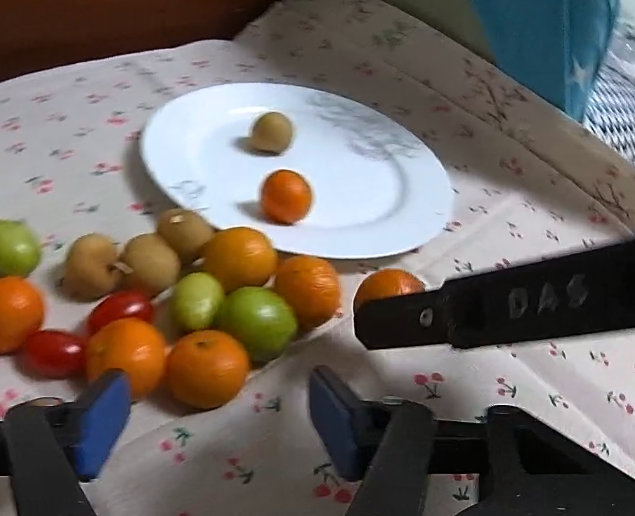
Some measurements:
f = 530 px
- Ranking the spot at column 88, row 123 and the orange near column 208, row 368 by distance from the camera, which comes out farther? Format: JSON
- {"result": "spot at column 88, row 123"}
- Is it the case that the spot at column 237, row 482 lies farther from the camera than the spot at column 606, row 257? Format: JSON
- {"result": true}
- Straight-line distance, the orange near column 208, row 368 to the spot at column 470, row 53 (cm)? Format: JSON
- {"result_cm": 32.8}
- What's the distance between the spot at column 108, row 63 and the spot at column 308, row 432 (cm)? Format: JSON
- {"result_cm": 36.6}
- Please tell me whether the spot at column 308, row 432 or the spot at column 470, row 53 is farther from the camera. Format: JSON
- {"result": "spot at column 470, row 53"}
